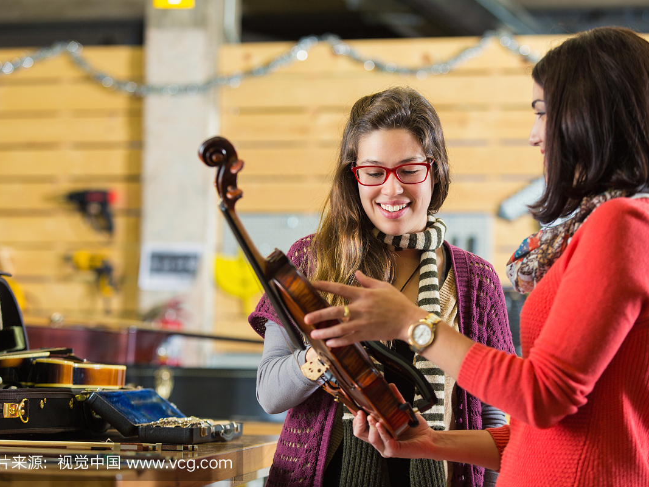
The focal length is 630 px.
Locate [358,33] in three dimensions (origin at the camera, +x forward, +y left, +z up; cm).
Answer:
(481, -26, 161)

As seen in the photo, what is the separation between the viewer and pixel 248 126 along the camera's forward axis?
13.7ft

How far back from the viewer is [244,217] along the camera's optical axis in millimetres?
4128

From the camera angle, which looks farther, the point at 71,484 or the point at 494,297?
the point at 494,297

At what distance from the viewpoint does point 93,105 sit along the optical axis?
440 cm

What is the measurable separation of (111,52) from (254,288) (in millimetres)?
1984

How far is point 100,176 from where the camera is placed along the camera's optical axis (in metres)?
4.37

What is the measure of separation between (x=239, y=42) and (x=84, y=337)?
2.77 meters

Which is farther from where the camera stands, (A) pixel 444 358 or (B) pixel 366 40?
(B) pixel 366 40

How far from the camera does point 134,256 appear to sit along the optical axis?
14.0 feet

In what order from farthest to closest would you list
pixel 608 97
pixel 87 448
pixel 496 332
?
pixel 496 332, pixel 87 448, pixel 608 97

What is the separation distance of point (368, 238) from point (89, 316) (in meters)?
3.32

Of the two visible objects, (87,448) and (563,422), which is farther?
(87,448)

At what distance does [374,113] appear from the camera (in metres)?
1.38

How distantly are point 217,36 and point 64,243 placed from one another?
1.77 metres

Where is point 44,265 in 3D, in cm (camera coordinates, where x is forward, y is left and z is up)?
(440, 195, -15)

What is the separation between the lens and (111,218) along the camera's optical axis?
4287 millimetres

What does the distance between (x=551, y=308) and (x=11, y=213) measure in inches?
173

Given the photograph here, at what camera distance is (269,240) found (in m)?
4.07

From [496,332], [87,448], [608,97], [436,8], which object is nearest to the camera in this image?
[608,97]

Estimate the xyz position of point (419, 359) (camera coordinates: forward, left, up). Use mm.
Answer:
(1319, -200, -243)

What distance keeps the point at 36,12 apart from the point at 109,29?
24.0 inches

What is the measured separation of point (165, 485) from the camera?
39.2 inches
